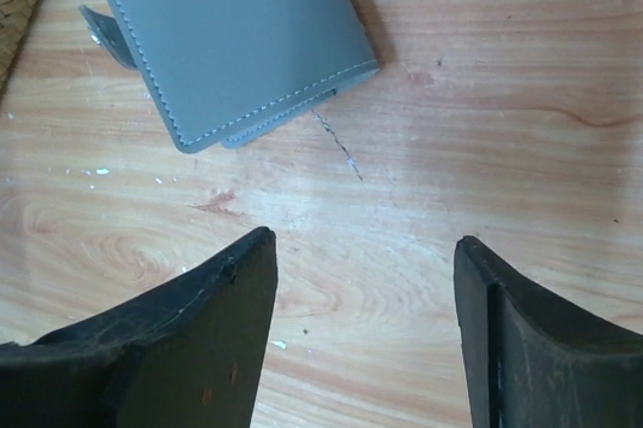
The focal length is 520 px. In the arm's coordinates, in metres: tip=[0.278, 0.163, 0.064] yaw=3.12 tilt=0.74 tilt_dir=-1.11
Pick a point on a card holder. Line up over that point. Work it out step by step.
Card holder: pixel (234, 29)
Going straight down, the gripper lands at: (422, 197)
Offset right in the picture ≈ -0.052 m
Offset up in the picture ≈ 0.060 m
Picture right, in the arm's axes = (cos(yaw), sin(yaw)) = (cos(3.12), sin(3.12)) = (-1.000, 0.022)
Picture up, in the arm's axes = (-sin(yaw), cos(yaw)) = (-0.022, -1.000)
Move = offset right · picture right + offset up · picture up = -0.052 · (-1.000, 0.022) + 0.060 · (-0.022, -1.000) = (0.051, -0.061) m
Goal = tip + move = (0.278, 0.163) + (0.051, -0.061) = (0.329, 0.102) m
Distance to move = √(0.051² + (-0.061)²) = 0.080 m
Already lined up (within 0.02 m)? 0.080 ≥ 0.02, so no
